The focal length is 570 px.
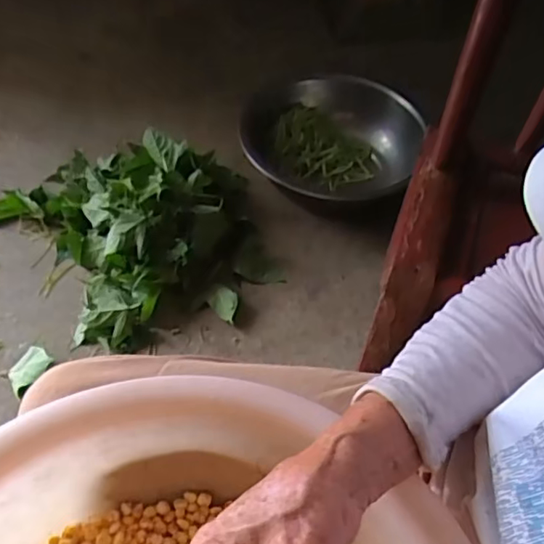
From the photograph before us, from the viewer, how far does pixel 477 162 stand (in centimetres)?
66.0

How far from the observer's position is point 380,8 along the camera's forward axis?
1301mm

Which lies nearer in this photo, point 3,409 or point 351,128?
point 3,409

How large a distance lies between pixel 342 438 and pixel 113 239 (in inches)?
25.76

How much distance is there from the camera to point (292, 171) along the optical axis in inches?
42.36

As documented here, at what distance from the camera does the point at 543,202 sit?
33.1 centimetres

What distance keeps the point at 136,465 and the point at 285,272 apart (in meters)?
0.56

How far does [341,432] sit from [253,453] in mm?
119

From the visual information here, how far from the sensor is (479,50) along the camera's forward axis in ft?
1.86

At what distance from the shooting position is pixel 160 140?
993mm

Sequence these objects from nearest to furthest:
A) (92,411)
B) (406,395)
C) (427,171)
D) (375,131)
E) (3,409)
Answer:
(406,395) → (92,411) → (427,171) → (3,409) → (375,131)

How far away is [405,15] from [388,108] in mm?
375

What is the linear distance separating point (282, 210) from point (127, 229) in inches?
12.33

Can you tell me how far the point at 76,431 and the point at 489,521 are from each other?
0.828 ft

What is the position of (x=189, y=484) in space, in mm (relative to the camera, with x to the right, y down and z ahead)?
(-62, 161, 425)

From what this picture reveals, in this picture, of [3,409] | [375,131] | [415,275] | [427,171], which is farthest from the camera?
[375,131]

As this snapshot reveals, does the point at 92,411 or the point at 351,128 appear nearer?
the point at 92,411

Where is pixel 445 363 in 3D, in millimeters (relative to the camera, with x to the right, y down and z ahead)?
(105, 55, 335)

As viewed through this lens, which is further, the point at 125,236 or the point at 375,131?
the point at 375,131

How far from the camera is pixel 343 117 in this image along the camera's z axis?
113.7cm

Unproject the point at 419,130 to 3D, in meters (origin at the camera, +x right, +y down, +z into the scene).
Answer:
(0.265, -0.253, 1.018)

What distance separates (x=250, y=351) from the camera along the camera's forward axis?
0.85m

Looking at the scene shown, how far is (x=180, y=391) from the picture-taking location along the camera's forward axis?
1.200 ft
